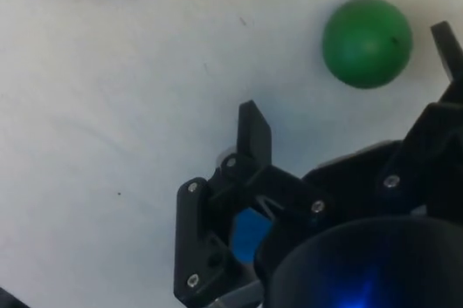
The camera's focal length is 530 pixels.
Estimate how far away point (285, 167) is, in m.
0.350
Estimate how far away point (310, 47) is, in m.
0.289
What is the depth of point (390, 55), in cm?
24.3
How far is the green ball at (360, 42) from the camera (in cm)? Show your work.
Actual size ~ 4.2 cm
Opposite edges: (322, 42), (411, 42)
Size in pixels = 411 - 322 = 89 px
Distance from the camera = focal length * actual size / size in pixels = 530 * 4.2 / 89 = 25.0 cm
